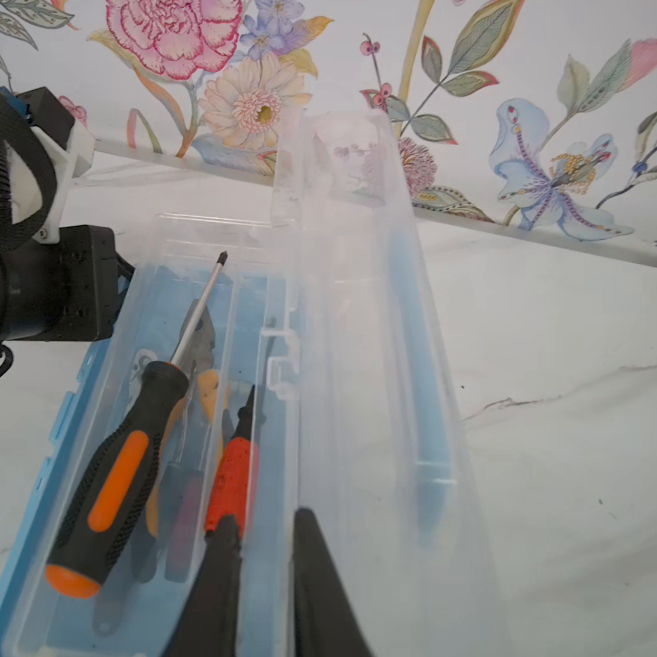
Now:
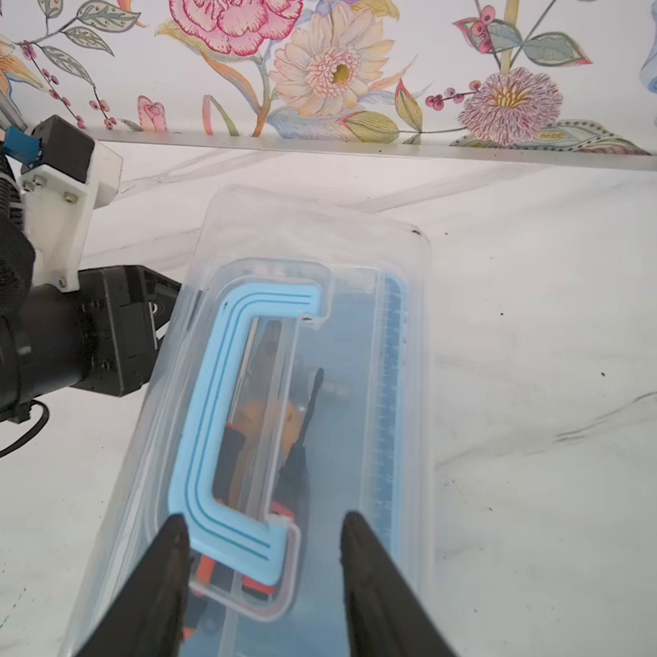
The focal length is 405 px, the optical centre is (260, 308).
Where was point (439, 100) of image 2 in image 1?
[345, 152]
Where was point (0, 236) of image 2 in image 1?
moved
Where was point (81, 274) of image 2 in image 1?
moved
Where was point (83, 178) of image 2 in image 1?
moved
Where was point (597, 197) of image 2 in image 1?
[459, 248]
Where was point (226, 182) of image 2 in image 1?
[148, 194]
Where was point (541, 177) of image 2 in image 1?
[420, 228]
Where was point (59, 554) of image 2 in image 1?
out of view
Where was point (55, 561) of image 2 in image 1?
out of view
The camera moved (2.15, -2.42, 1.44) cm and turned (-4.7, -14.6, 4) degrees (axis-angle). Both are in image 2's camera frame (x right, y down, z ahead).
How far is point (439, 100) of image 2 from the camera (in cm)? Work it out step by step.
Same point in image 1: (345, 152)
Lens distortion: small, but non-square pixels can throw off triangulation
Depth by eye ≈ 44.1 cm
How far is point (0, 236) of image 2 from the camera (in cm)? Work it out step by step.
Same point in image 1: it moved, so can't triangulate
Depth by eye ≈ 15.1 cm
